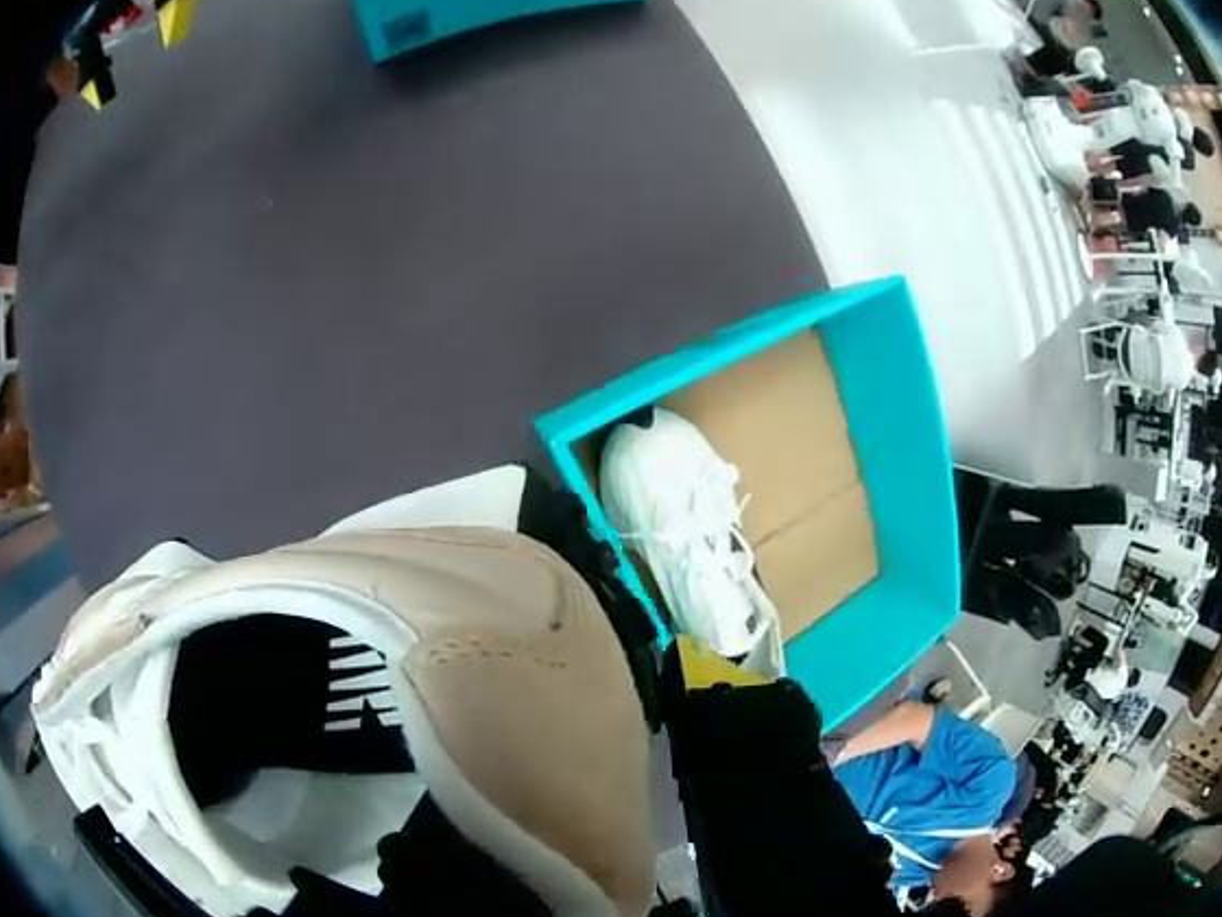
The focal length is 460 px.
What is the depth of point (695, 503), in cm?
33.9
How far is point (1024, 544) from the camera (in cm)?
86.9
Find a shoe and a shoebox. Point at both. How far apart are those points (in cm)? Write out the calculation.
Shoe: at (671, 501), depth ≈ 33.9 cm
Shoebox: at (815, 394), depth ≈ 44.3 cm
Difference in the image plane ≈ 18.7 cm
Depth difference = 44.3 - 33.9 = 10.4 cm
Straight-line distance = sqrt(difference in the image plane^2 + depth difference^2) = sqrt(18.7^2 + 10.4^2) = 21.4 cm
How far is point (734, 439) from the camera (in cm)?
42.6
